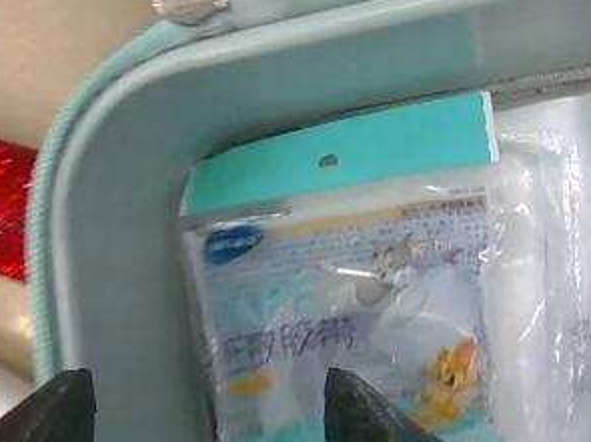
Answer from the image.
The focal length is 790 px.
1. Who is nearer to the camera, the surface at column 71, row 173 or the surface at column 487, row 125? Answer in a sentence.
It's the surface at column 71, row 173.
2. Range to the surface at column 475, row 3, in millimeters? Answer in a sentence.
That's 143 millimetres.
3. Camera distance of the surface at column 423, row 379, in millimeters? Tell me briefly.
187 millimetres or so.
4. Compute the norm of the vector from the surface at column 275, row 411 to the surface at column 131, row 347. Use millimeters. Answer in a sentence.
They're about 39 millimetres apart.
